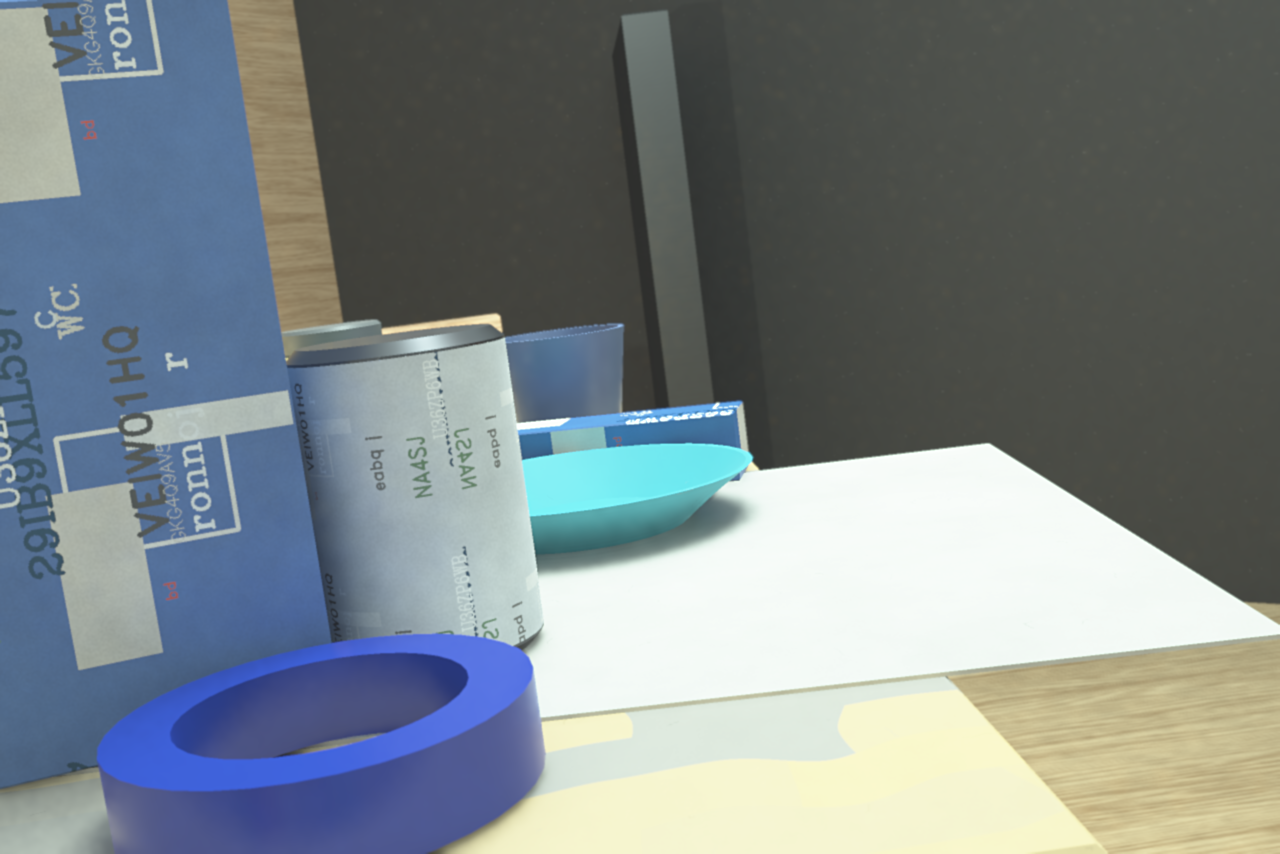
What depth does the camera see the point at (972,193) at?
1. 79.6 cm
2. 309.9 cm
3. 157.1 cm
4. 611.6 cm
2

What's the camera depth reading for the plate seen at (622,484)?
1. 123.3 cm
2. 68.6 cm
2

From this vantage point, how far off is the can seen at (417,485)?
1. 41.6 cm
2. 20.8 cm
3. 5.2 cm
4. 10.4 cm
1

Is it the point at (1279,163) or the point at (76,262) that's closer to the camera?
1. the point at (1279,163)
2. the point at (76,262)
2

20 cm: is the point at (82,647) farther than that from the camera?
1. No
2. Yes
2

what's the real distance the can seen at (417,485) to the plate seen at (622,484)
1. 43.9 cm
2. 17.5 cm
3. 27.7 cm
3

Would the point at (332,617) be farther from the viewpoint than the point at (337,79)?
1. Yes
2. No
2

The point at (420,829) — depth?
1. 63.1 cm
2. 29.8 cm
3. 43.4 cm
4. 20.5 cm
2

